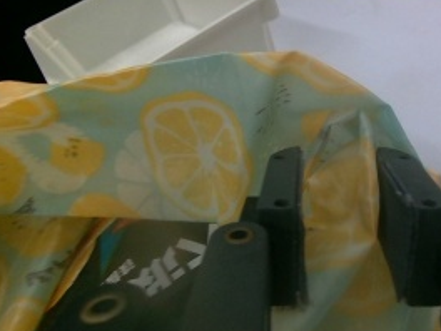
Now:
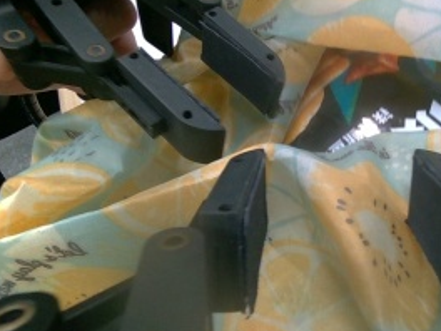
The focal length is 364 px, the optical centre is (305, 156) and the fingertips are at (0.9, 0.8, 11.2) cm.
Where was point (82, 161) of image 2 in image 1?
out of view
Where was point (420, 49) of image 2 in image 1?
[143, 213]
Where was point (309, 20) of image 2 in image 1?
[62, 199]
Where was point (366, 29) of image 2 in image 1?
[102, 202]
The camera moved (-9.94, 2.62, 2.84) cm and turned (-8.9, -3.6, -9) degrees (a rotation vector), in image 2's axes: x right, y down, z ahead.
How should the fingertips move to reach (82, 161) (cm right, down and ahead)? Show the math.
In image 1: out of view, so can't triangulate
Depth by eye ≈ 14.2 cm
Right of the camera = (x - centre x) · depth / focal length = (82 - 305) · 14.2 / 364 = -8.7 cm
Down from the camera = (y - centre y) · depth / focal length = (161 - 156) · 14.2 / 364 = 0.2 cm
Offset = (right, down, depth) - fingertips = (-8.7, 0.2, 14.2) - (0.9, 0.8, 11.2) = (-9.6, -0.6, 3.0) cm
Between the fingers? no
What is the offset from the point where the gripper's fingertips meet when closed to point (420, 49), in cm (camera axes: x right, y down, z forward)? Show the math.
In image 1: (143, 213)
Lens distortion: small
Without the rotation = (143, 213) rotated by (8.9, 3.6, 9) degrees = (168, 132)
Shift in x = 168 - 420 = -252 px
Pixels from centre = 168 - 305 = -137 px
Depth = (focal length · move right - pixels from centre · move ahead) / shift = (364 · (-9.94) - (-137) · 2.84) / (-252) = (-3618.16 - (-389.08)) / (-252) = -3229.08 / (-252) = 12.8 cm
Right of the camera = (x - centre x) · depth / focal length = (420 - 305) · 12.8 / 364 = 4.0 cm
Down from the camera = (y - centre y) · depth / focal length = (49 - 156) · 12.8 / 364 = -3.8 cm
Offset = (right, down, depth) - fingertips = (4.0, -3.8, 12.8) - (0.9, 0.8, 11.2) = (3.1, -4.6, 1.6) cm
Between the fingers? no
